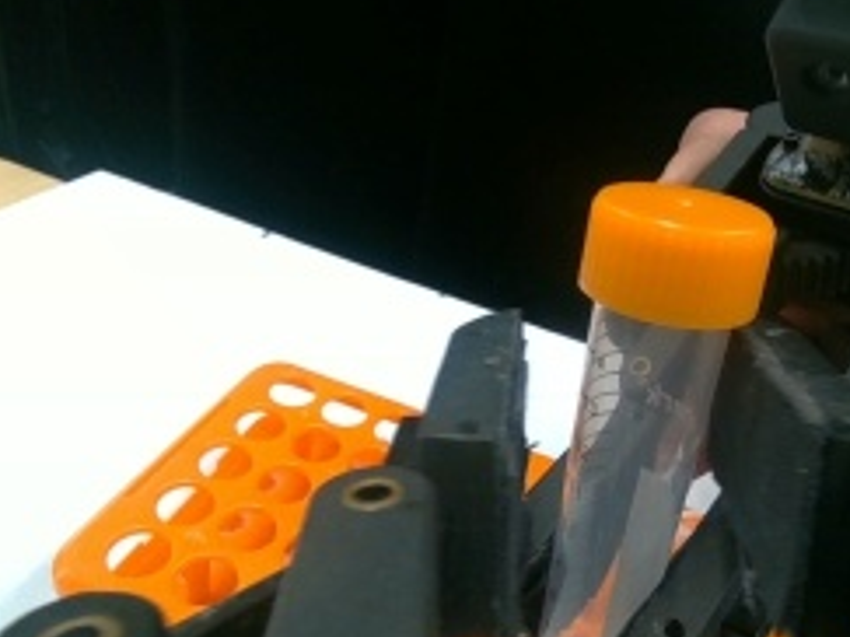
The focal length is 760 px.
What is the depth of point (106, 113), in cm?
129.5
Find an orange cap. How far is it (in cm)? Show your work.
Position in the image: (676, 257)
Edges: (587, 239), (769, 275)
Size in pixels = sqrt((769 - 587)^2 + (275 - 239)^2) = 186 px
Actual size: about 2.1 cm
Depth = focal length * actual size / size in pixels = 760 * 2.1 / 186 = 8.6 cm
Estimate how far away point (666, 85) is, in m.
0.917
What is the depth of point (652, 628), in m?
0.102
